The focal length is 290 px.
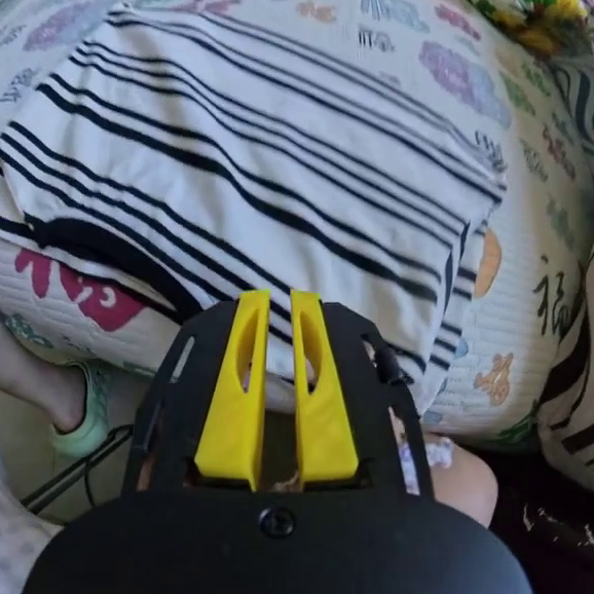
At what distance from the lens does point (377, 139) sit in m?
0.30

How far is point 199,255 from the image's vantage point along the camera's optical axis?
23.6 centimetres

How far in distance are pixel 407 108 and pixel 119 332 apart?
440 millimetres

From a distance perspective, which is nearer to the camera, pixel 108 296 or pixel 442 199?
pixel 108 296

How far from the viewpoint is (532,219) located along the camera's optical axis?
344mm

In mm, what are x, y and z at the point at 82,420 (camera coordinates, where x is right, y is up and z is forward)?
(-394, -229, 412)

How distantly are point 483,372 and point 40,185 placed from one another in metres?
0.53

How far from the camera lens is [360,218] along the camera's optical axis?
281 millimetres

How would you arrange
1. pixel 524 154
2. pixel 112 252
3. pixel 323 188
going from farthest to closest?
pixel 524 154, pixel 323 188, pixel 112 252

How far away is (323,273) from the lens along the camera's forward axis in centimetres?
25.7

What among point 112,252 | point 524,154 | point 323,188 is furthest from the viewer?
point 524,154

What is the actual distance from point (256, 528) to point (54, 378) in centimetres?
53.2

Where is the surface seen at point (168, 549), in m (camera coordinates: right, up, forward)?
(-0.023, -0.046, 0.037)

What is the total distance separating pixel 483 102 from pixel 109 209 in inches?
23.00

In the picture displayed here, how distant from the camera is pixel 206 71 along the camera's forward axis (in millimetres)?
285

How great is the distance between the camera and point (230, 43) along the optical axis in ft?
0.98

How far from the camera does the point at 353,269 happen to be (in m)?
0.27

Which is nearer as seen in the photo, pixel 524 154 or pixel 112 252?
pixel 112 252

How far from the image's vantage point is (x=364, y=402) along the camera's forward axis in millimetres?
74

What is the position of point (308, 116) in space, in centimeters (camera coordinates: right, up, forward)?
(1.5, 20.7, 29.5)

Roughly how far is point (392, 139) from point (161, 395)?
356 mm

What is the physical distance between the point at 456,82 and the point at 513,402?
1.637 feet
